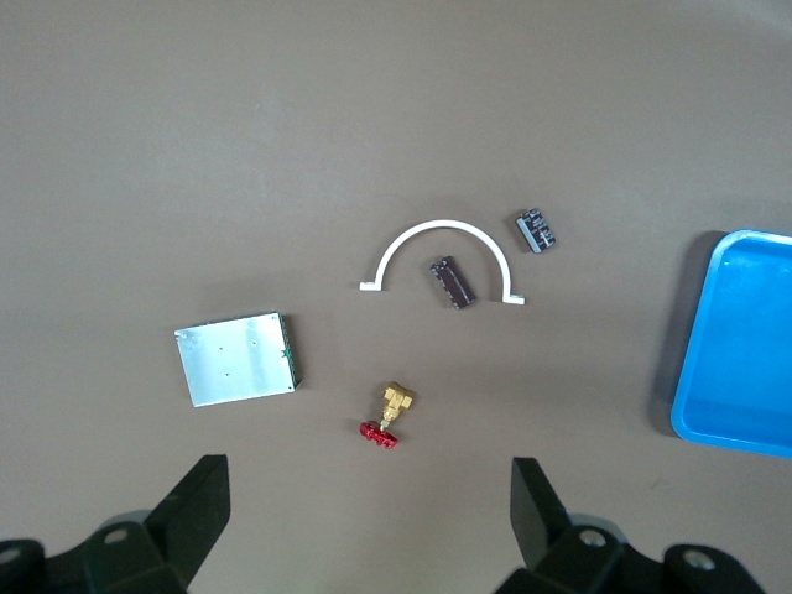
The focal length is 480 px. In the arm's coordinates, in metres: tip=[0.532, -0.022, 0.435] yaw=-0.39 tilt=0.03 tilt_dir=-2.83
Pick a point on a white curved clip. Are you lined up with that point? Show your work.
White curved clip: pixel (443, 223)
Spot straight below the gripper: (399, 314)
Offset right in the image ≈ 0.054 m
Offset up in the image ≈ 0.111 m
Image right, in the arm's axes = (cos(yaw), sin(yaw)) = (cos(-0.39), sin(-0.39)) = (0.925, -0.380)
Image up, in the arm's axes = (-sin(yaw), cos(yaw)) = (0.380, 0.925)
Move = offset right · image right + offset up · image up = 0.054 · (0.925, -0.380) + 0.111 · (0.380, 0.925) = (0.092, 0.082) m
Target = tip + move = (0.532, -0.022) + (0.092, 0.082) = (0.624, 0.060) m
Length of the move = √(0.092² + 0.082²) = 0.123 m
Lined up (within 0.02 m)? 0.123 ≥ 0.02, so no
